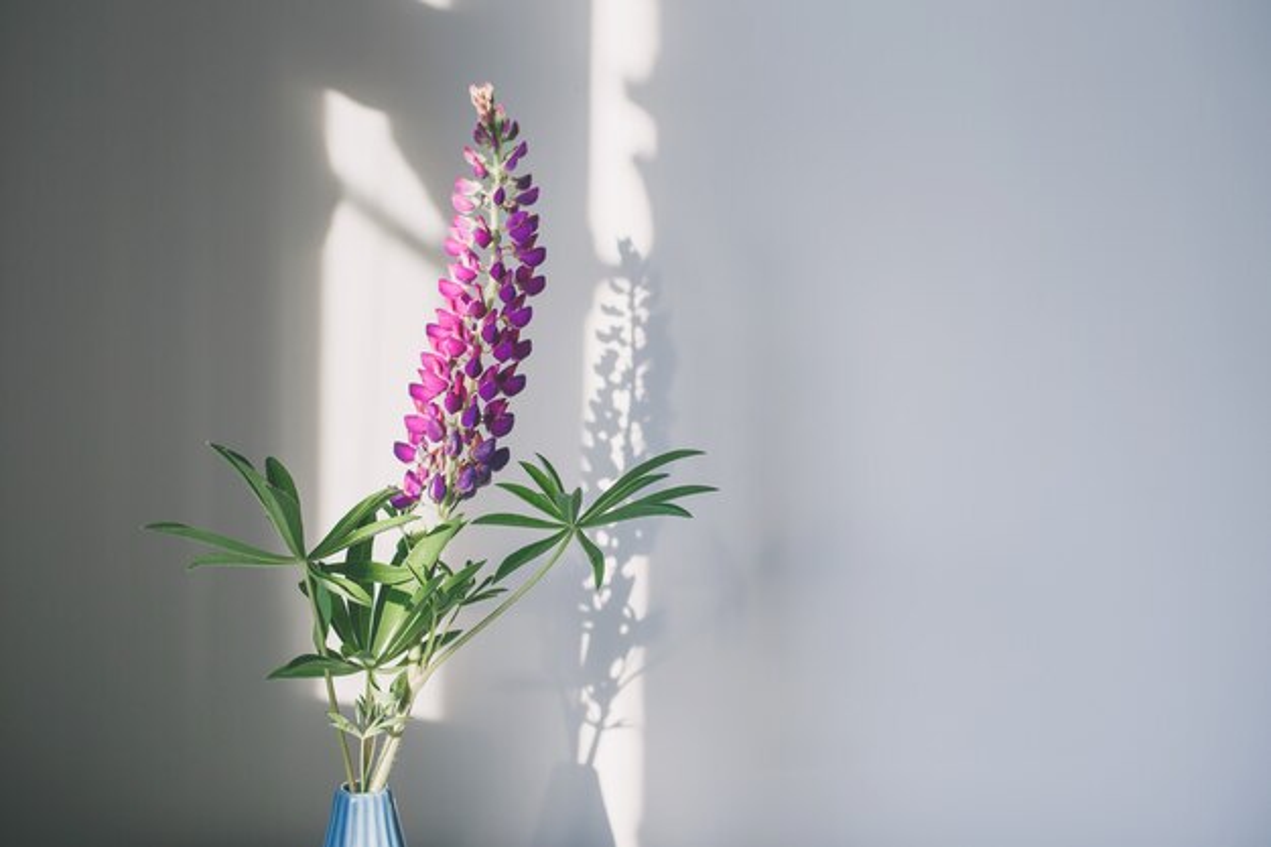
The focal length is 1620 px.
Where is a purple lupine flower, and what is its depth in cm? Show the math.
Pixel: (478, 319)
Endpoints: (445, 506), (490, 88)
Span in the image = √((490 - 445)² + (506 - 88)²) = 420 px
Actual span ≈ 24.9 cm
Distance from the camera = focal length × actual span / span in the image = 1620 × 24.9 / 420 = 96.0 cm
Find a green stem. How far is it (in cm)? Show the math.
Pixel: (447, 653)
Endpoints: (368, 789), (571, 531)
Span in the image = √((571 - 368)² + (789 - 531)²) = 328 px
Actual span ≈ 19.6 cm
Distance from the camera = focal length × actual span / span in the image = 1620 × 19.6 / 328 = 96.8 cm
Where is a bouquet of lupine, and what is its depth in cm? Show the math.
Pixel: (447, 464)
Endpoints: (350, 787), (526, 147)
Span in the image = √((526 - 350)² + (787 - 147)²) = 664 px
Actual span ≈ 39.2 cm
Distance from the camera = focal length × actual span / span in the image = 1620 × 39.2 / 664 = 95.6 cm
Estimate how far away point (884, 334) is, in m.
1.147
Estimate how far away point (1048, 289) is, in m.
1.150
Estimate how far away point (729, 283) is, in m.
1.146
